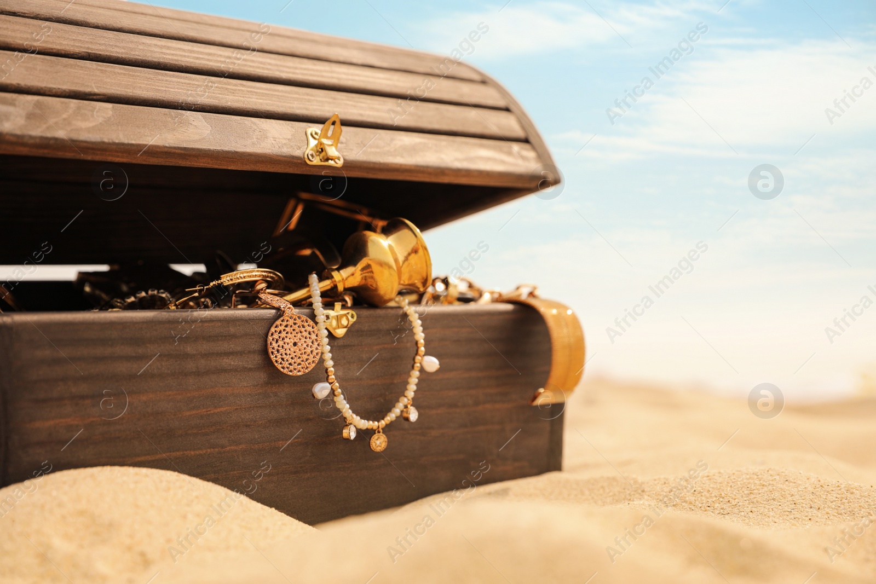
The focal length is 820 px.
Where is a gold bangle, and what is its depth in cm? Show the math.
Pixel: (560, 348)
Opposite edges: (551, 300), (565, 400)
Size in the image = sqrt((565 - 551)^2 + (400 - 300)^2) = 101 px
Real size: about 5.4 cm
Distance = focal length * real size / size in the image = 820 * 5.4 / 101 = 43.8 cm
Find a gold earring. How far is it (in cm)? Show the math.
Pixel: (292, 339)
Opposite edges: (271, 294), (306, 372)
Size in the image = sqrt((306 - 271)^2 + (372 - 294)^2) = 85 px
Real size: about 3.8 cm
Distance = focal length * real size / size in the image = 820 * 3.8 / 85 = 36.7 cm
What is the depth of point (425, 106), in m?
0.45
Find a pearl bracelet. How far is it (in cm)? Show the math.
Pixel: (335, 388)
Opposite edges: (315, 274), (385, 447)
Size in the image = sqrt((385 - 315)^2 + (447 - 274)^2) = 187 px
Real size: about 8.9 cm
Distance = focal length * real size / size in the image = 820 * 8.9 / 187 = 39.0 cm
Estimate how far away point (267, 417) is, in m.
0.36
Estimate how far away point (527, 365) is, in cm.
43.9
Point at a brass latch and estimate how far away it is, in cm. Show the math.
Pixel: (325, 144)
Opposite edges: (319, 163), (335, 114)
Size in the image = sqrt((335 - 319)^2 + (163 - 114)^2) = 52 px
Real size: about 2.5 cm
Distance = focal length * real size / size in the image = 820 * 2.5 / 52 = 39.4 cm
